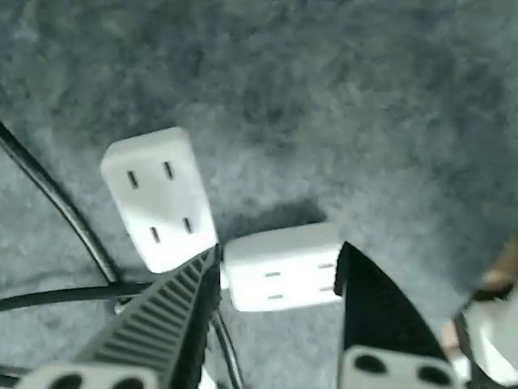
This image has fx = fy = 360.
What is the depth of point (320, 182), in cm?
15.8
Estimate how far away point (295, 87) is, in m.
0.14
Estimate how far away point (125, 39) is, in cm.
12.4
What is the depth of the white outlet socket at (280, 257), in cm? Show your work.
Physical size ≈ 3.8 cm
Edge pixels: (276, 230), (288, 309)
Size in the image = √((288 − 276)² + (309 − 230)²) = 80 px
Depth = focal length × physical size ÷ size in the image = 360 × 3.8 ÷ 80 = 17.1 cm
